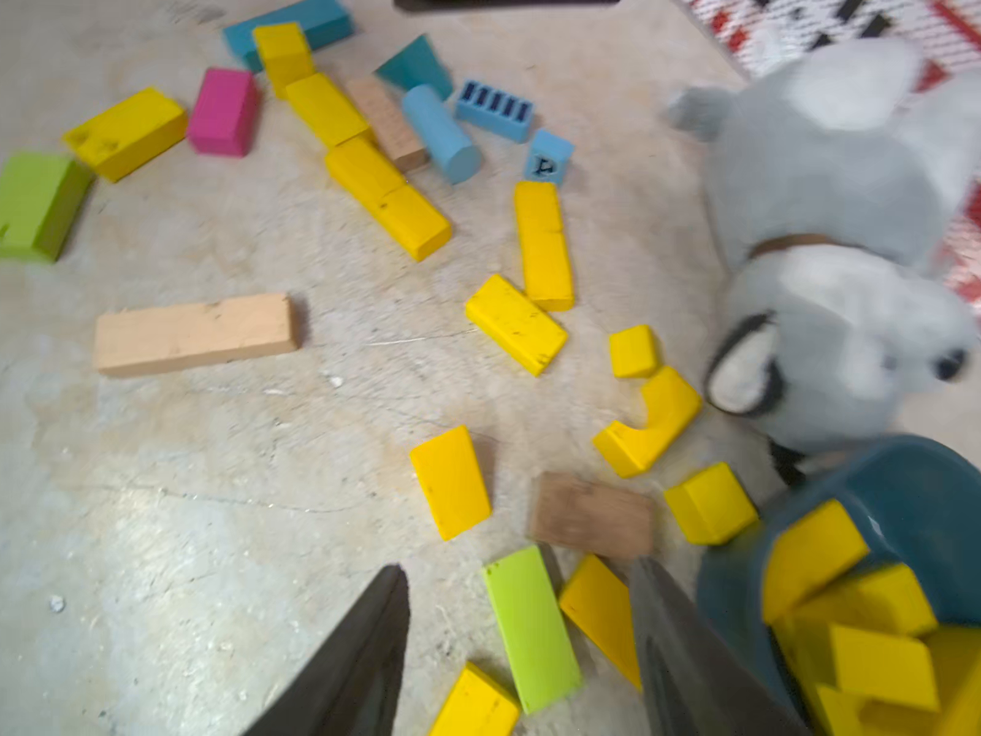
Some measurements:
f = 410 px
Q1. The dark teal plastic tub at [934, 519] vs the yellow block at [125, 136], closer to tool tip? Answer in a sentence.
A1. When the dark teal plastic tub at [934, 519] and the yellow block at [125, 136] are compared by distance to the fingertips, the closer is the dark teal plastic tub.

